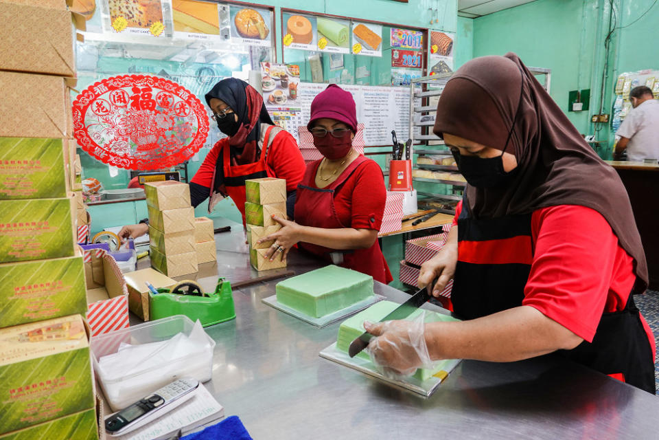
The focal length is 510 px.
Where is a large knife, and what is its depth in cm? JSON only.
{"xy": [391, 317], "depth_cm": 113.8}
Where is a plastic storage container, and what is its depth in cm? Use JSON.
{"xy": [147, 375], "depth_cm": 97.8}
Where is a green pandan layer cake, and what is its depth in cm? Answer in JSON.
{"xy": [375, 316], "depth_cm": 115.7}
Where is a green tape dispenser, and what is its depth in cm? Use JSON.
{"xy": [194, 302], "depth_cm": 124.0}
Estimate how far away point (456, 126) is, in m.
1.04
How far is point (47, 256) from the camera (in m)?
0.80
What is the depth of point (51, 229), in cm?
80.1
